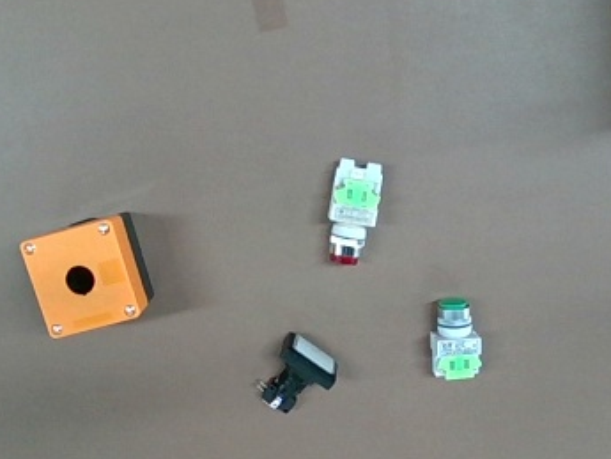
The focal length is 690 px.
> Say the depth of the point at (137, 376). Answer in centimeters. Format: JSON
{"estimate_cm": 58.1}
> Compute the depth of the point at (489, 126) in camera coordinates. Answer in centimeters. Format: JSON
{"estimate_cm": 56.3}
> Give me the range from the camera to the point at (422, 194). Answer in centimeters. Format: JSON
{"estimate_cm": 56.8}
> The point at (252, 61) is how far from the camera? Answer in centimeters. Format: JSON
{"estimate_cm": 54.9}
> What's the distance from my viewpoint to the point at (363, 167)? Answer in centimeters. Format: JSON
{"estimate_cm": 55.5}
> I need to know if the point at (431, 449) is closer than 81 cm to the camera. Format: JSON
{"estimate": true}
